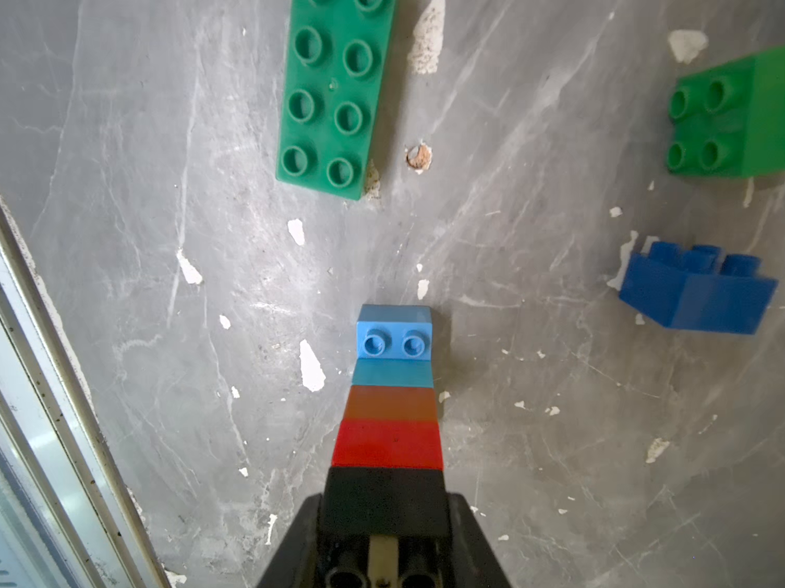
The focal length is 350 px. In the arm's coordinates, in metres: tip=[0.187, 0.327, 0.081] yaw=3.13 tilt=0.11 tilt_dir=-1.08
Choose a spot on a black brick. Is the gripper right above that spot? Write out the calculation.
Black brick: at (385, 481)
Spot straight below the gripper: (380, 515)
Gap right in the image ≈ 0.001 m
Gap up in the image ≈ 0.012 m
Image right, in the arm's axes = (cos(yaw), sin(yaw)) = (cos(3.13), sin(3.13)) = (-1.000, 0.012)
Image up, in the arm's axes = (-sin(yaw), cos(yaw)) = (-0.012, -1.000)
Move = gap right × image right + gap up × image up = 0.001 × (-1.000, 0.012) + 0.012 × (-0.012, -1.000) = (-0.001, -0.012) m
Goal = tip + move = (0.187, 0.327) + (-0.001, -0.012) = (0.186, 0.315) m
Distance to move = √((-0.001)² + (-0.012)²) = 0.012 m
Lined up (within 0.02 m)? 0.012 < 0.02, so yes
